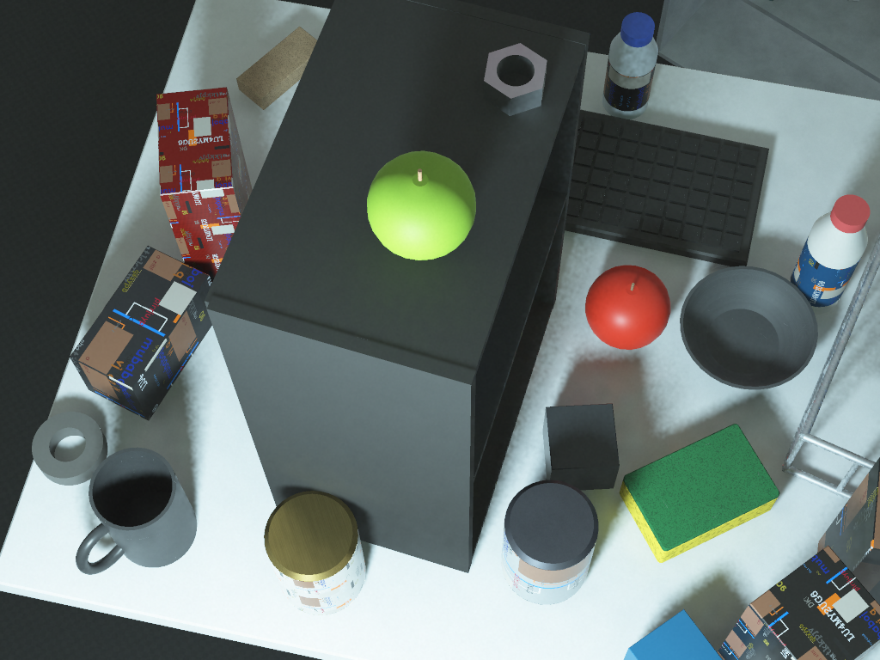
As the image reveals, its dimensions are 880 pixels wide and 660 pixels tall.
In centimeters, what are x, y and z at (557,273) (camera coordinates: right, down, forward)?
(10.3, -4.9, 129.3)

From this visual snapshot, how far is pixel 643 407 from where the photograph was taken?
131.3cm

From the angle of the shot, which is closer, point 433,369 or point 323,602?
point 433,369

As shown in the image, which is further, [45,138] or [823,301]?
[45,138]

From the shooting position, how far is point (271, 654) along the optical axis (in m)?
2.10

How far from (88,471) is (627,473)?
0.47 metres

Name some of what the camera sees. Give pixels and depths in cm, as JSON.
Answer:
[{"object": "can", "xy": [548, 541], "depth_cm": 114.7}, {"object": "mug", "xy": [137, 502], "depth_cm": 127.7}]

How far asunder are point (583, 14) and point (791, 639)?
1728 mm

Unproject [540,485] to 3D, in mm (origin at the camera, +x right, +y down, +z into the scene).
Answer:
(80, 123, 1167)

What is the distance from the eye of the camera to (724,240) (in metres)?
1.37

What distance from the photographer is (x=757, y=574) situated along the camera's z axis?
1246mm

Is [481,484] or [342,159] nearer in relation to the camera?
[342,159]

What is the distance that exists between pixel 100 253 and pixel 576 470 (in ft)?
4.42

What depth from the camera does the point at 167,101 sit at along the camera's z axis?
124.2cm

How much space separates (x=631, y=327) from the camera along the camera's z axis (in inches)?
50.57

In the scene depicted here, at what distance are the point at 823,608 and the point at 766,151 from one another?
0.53 meters

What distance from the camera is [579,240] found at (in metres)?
1.39

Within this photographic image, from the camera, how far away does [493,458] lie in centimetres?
128.4
